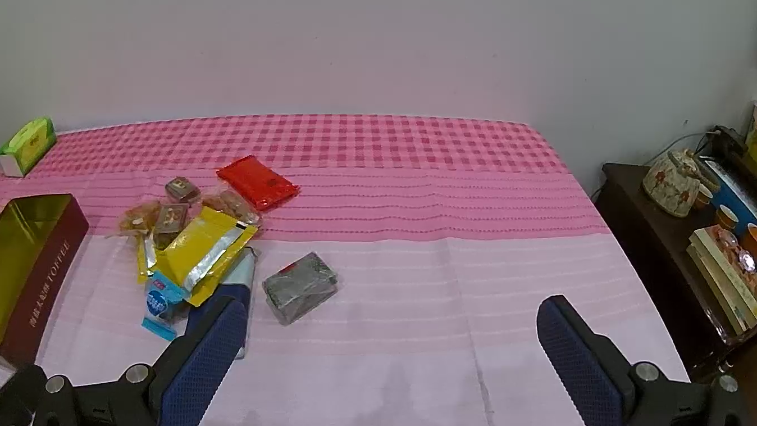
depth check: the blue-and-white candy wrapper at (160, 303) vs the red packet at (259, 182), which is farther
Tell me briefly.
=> The farther one is the red packet.
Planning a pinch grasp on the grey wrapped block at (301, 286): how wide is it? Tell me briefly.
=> I'd put it at 44 mm.
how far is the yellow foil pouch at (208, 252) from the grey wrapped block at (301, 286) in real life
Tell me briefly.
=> I get 97 mm.
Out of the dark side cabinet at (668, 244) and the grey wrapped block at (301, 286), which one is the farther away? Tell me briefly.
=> The dark side cabinet is deeper.
